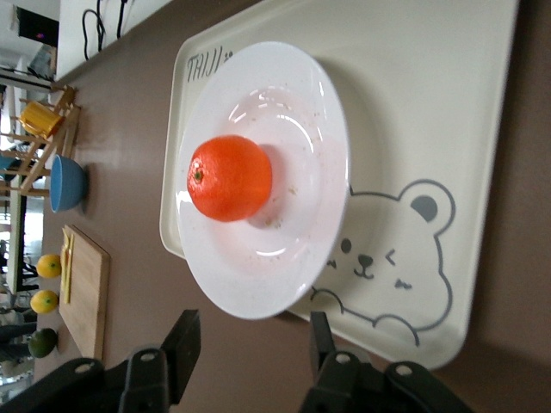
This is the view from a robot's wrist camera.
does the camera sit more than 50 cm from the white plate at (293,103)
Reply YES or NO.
NO.
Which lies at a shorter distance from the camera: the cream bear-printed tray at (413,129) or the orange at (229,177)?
Looks like the cream bear-printed tray.
